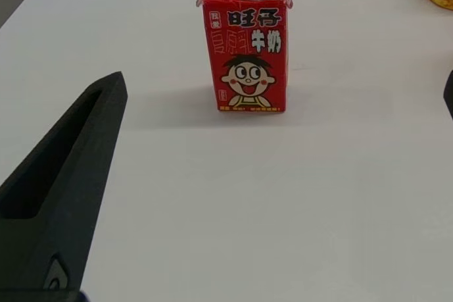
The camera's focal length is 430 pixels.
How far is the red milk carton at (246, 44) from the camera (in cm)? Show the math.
Physical span ≈ 4.9 cm
Edges: (207, 44), (286, 44)
Span in pixels = 286 - 207 = 79 px
Depth = focal length × physical span / span in pixels = 430 × 4.9 / 79 = 26.7 cm
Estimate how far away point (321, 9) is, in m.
0.402
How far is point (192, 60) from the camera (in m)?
0.348
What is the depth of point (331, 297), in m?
0.199
